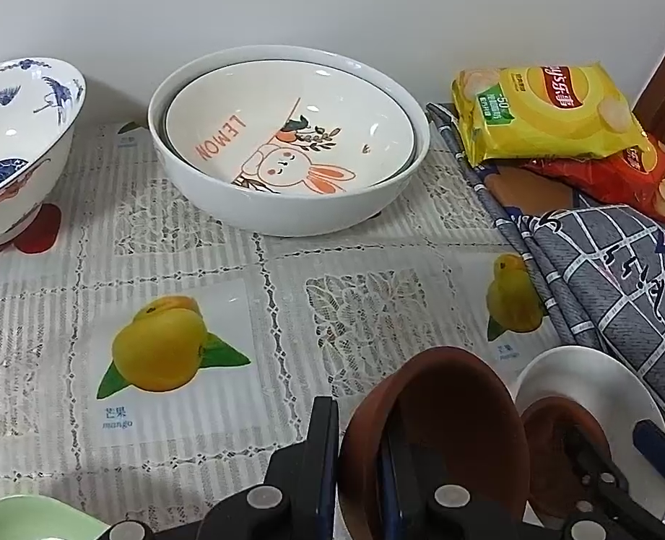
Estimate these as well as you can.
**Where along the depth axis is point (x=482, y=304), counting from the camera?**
30.1 centimetres

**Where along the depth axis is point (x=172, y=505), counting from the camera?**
19.0 centimetres

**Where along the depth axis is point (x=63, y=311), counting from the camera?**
24.0 centimetres

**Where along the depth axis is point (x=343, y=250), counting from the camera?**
29.9 centimetres

